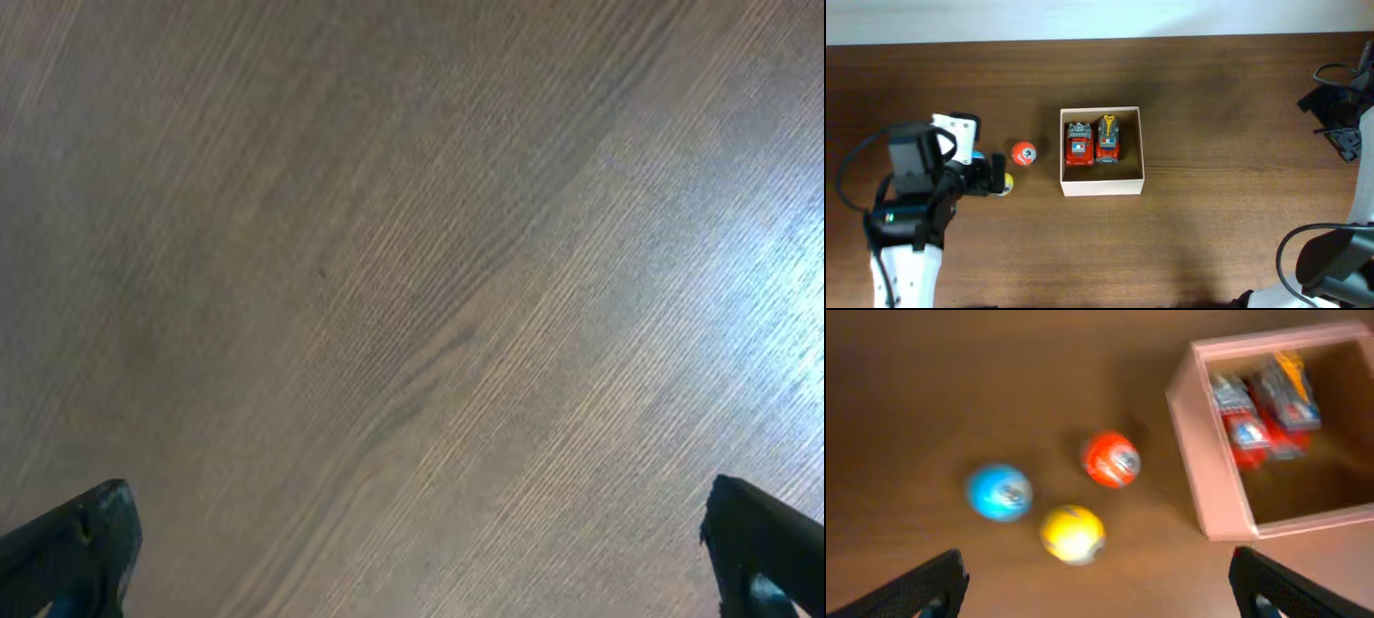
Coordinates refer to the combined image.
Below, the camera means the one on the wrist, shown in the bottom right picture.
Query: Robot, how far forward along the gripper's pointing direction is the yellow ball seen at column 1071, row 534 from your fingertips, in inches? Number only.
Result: 5.6
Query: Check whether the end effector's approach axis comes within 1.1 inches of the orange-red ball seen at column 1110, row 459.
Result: No
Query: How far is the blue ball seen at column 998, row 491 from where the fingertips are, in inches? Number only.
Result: 8.4
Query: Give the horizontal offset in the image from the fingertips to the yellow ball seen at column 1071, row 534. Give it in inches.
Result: 1.1 left
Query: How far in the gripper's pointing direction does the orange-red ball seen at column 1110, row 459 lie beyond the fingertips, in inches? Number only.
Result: 7.7
